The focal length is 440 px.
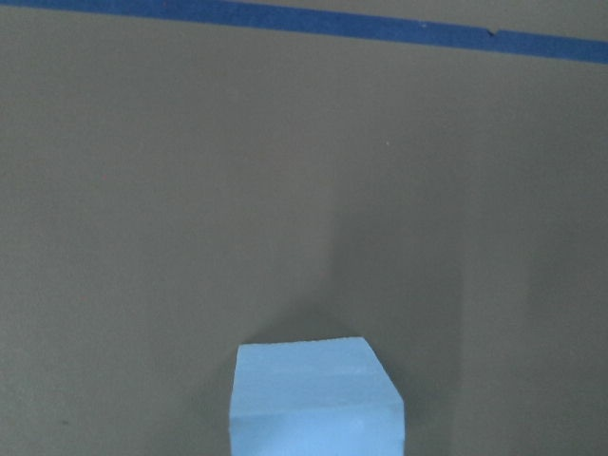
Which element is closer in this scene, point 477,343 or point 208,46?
point 208,46

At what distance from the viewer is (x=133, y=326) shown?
200 millimetres

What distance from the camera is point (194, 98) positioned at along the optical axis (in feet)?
0.619

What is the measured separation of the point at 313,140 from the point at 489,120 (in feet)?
0.270

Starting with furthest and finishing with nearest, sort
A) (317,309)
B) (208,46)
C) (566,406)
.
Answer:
1. (566,406)
2. (317,309)
3. (208,46)

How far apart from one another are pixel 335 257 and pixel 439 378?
81mm

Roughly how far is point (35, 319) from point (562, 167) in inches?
9.97

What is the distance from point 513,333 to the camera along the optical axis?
0.219m

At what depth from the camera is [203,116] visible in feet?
0.624

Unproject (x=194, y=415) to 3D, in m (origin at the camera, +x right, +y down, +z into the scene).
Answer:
(-0.052, 0.088, 0.209)

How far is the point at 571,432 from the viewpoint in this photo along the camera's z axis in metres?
0.230

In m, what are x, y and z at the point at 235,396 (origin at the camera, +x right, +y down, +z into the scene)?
(-0.024, 0.058, 0.154)

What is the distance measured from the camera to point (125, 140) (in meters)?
0.188

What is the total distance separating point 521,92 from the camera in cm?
20.4

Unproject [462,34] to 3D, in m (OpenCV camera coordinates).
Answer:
(0.071, -0.087, 0.197)

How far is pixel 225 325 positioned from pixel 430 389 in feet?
0.348

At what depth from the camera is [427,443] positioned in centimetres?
22.3

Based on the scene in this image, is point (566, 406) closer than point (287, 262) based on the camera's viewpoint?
No

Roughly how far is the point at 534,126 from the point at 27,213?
231 millimetres

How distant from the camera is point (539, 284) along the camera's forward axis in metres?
0.217

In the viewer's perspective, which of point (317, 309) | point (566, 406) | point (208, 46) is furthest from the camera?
point (566, 406)

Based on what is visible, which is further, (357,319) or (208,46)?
(357,319)

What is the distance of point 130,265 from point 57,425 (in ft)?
0.274
